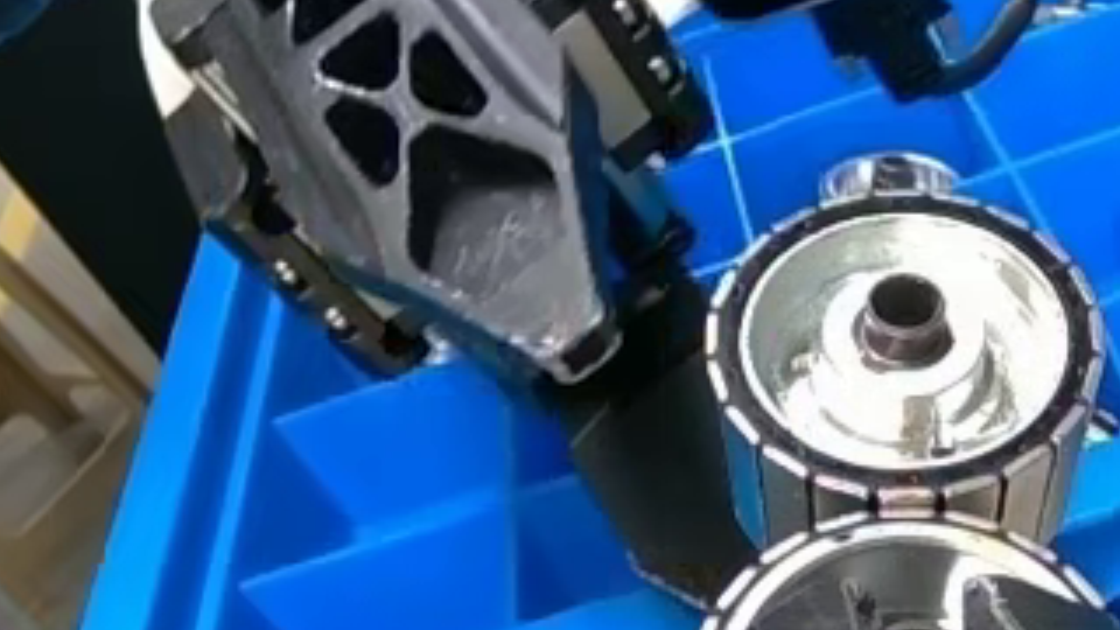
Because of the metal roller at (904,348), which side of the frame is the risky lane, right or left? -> Right
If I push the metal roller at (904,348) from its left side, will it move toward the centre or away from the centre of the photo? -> Away from the centre
